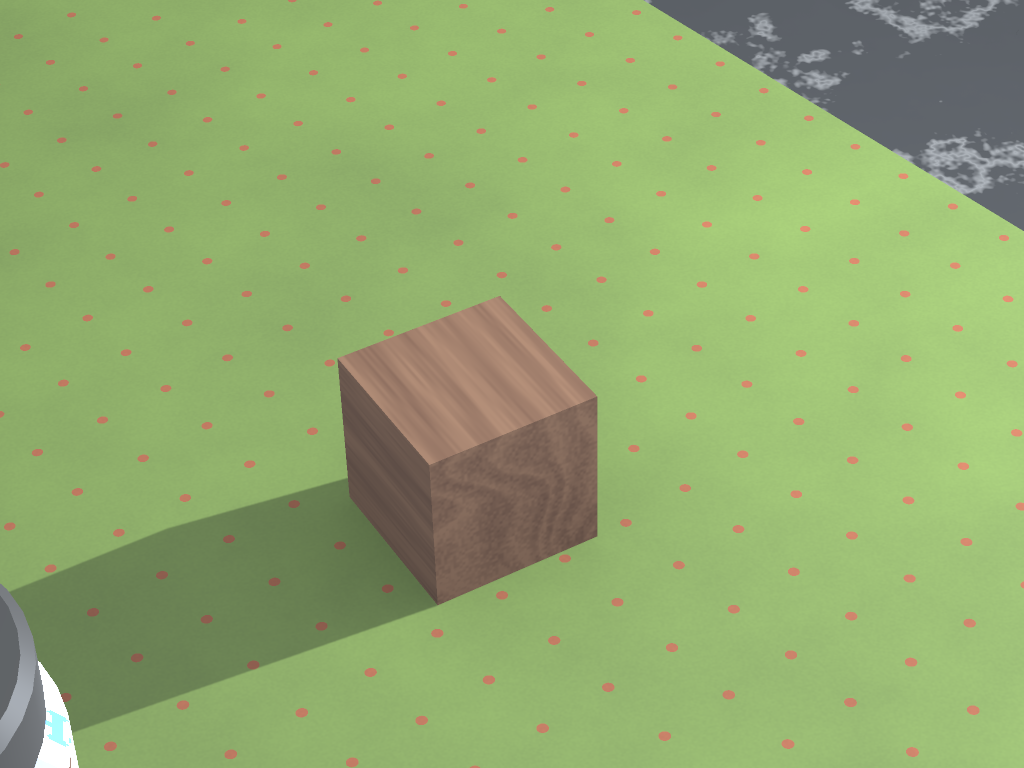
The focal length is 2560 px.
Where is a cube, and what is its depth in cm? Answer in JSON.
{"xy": [470, 448], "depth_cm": 49.9}
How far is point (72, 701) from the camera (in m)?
0.503
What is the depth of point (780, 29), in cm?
208.0
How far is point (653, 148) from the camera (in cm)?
64.2
